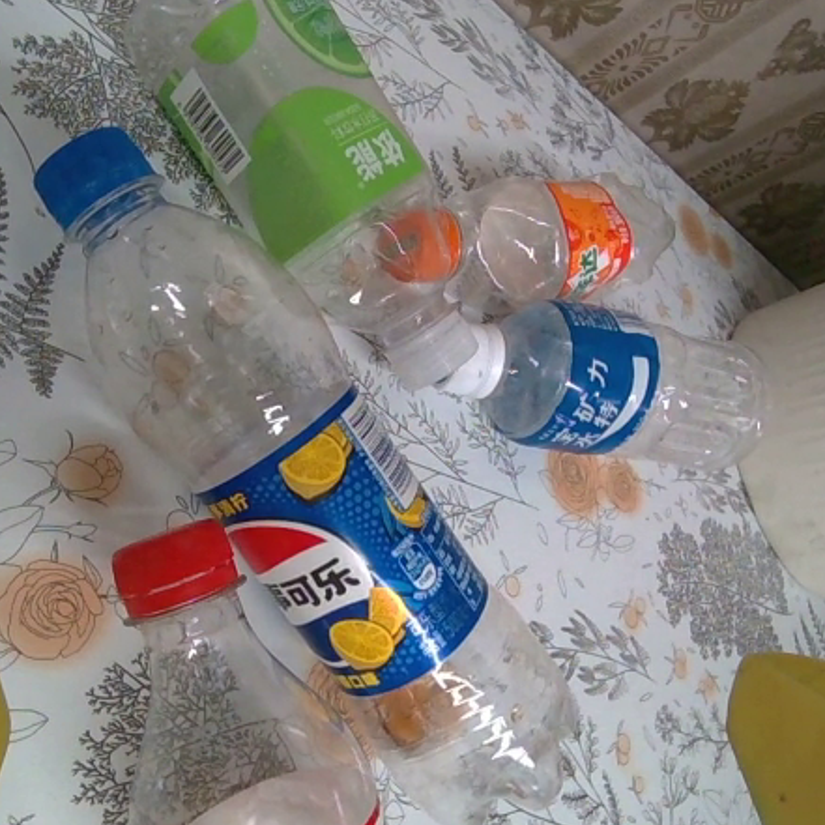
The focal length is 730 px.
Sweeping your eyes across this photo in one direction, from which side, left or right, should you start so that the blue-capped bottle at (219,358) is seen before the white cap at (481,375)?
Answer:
left
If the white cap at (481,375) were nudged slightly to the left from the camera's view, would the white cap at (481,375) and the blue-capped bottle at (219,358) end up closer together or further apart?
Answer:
closer together
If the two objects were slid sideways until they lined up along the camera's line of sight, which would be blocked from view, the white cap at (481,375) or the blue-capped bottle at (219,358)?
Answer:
the white cap
